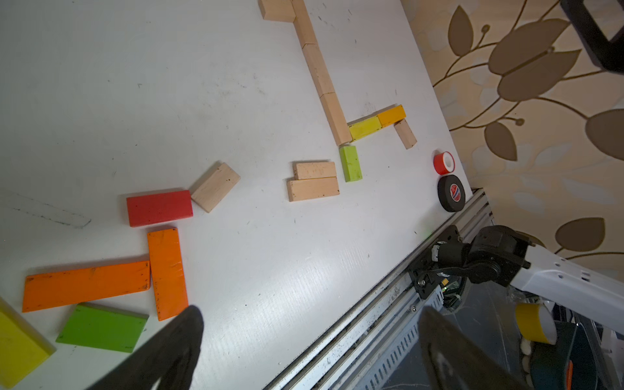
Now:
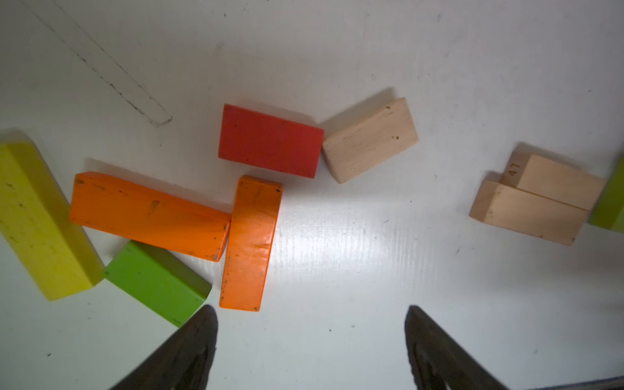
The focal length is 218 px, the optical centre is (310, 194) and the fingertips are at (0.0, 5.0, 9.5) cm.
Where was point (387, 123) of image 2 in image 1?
[220, 175]
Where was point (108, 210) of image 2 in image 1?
[55, 289]
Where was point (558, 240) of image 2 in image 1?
[332, 194]
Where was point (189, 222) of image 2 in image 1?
[120, 271]
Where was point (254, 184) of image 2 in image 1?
[158, 232]
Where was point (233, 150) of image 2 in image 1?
[138, 220]
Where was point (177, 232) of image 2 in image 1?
[112, 282]
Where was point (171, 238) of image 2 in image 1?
[109, 288]
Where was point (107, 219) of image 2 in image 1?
[56, 296]
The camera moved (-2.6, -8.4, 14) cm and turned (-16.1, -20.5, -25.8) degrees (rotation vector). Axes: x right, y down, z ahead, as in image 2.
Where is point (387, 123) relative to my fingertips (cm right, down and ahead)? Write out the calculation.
In image 1: (220, 175)
Lens distortion: small
Without the rotation = (220, 175) rotated by (16.1, 20.5, 25.8) degrees = (328, 93)
Parallax in x = 328 - 387 = -59 px
Pixels from centre = 328 - 310 = 18 px
Depth = (focal length * move right - pixels from centre * move ahead) / parallax = (218 * (-2.6) - 18 * 14) / (-59) = (-566.8 - 252) / (-59) = -818.8 / (-59) = 13.9 cm
Right of the camera ~ 4.9 cm
Down from the camera ~ -4.2 cm
From the fingertips = (right, down, depth) - fingertips = (4.9, -4.2, 13.9) - (0.0, 5.0, 9.5) = (4.9, -9.2, 4.4) cm
Is that point where the fingertips would close? no
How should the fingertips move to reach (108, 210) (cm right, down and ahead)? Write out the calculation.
In image 1: (55, 289)
Lens distortion: small
Without the rotation = (55, 289) rotated by (16.1, 20.5, 25.8) degrees = (190, 137)
Parallax in x = 190 - 108 = 82 px
Pixels from centre = 190 - 310 = -120 px
Depth = (focal length * move right - pixels from centre * move ahead) / parallax = (218 * (-2.6) - (-120) * 14) / 82 = (-566.8 - (-1680)) / 82 = 1113.2 / 82 = 13.6 cm
Right of the camera = (x - centre x) * depth / focal length = (108 - 310) * 13.6 / 218 = -12.6 cm
Down from the camera = (y - centre y) * depth / focal length = (210 - 194) * 13.6 / 218 = 1.0 cm
From the fingertips = (right, down, depth) - fingertips = (-12.6, 1.0, 13.6) - (0.0, 5.0, 9.5) = (-12.6, -4.0, 4.1) cm
Is that point where the fingertips would close? no
